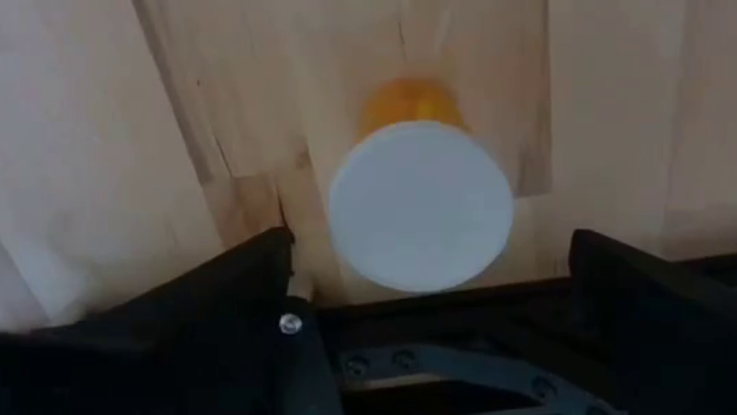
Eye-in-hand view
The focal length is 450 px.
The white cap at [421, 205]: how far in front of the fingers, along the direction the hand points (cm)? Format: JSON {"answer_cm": 1.0}
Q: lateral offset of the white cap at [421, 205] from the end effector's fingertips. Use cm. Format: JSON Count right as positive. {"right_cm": -0.4}
